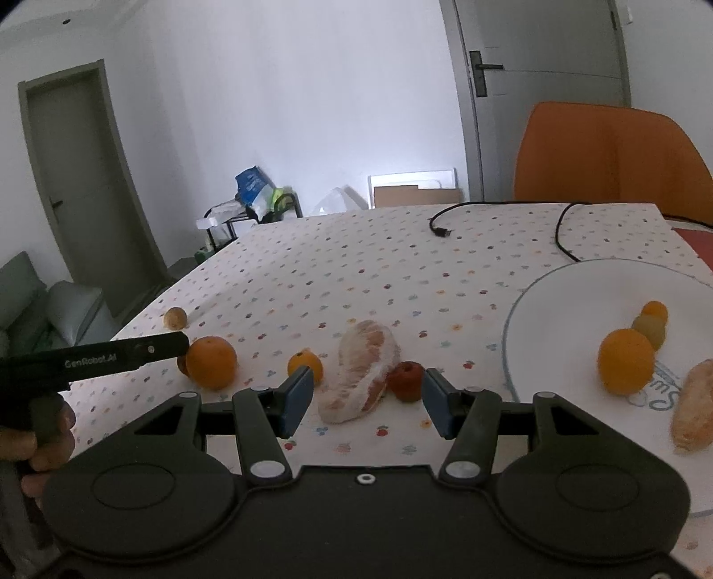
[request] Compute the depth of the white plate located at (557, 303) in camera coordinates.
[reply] About 0.202 meters.
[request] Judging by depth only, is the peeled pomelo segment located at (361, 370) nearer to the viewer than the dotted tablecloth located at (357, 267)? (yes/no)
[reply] Yes.
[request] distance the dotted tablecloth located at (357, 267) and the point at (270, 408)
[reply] They're about 0.275 meters apart.
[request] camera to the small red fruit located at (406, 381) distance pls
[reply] Approximately 0.193 meters.
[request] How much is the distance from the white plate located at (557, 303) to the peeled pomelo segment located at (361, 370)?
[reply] Somewhere around 0.140 meters.
